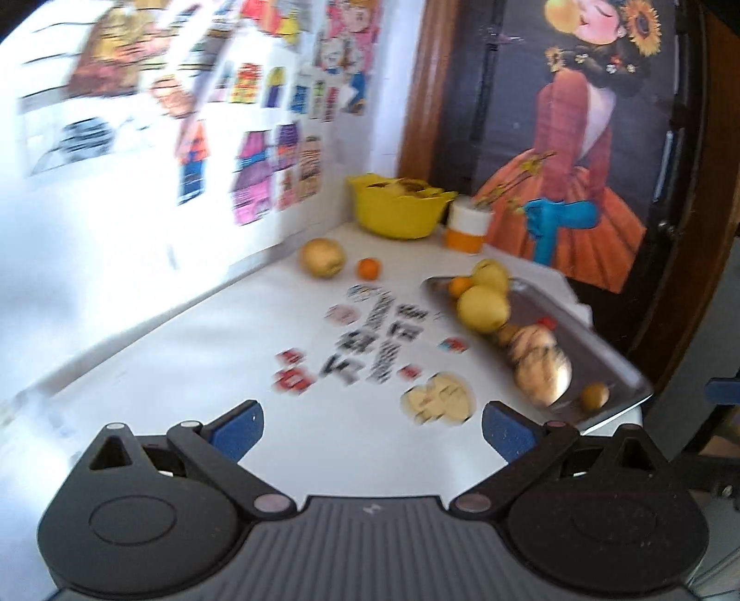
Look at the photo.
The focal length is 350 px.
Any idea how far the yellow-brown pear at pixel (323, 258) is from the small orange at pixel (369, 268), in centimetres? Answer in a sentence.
Taking depth into account, the yellow-brown pear at pixel (323, 258) and the small orange at pixel (369, 268) are 7 centimetres apart.
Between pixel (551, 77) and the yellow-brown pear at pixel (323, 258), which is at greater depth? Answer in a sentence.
Of pixel (551, 77) and the yellow-brown pear at pixel (323, 258), the one farther from the camera is pixel (551, 77).
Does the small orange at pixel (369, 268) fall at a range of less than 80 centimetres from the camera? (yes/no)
yes
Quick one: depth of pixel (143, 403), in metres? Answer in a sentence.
Looking through the camera, pixel (143, 403) is about 0.19 metres away.
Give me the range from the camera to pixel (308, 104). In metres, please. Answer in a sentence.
In camera coordinates, pixel (308, 104) has a depth of 0.40 metres.
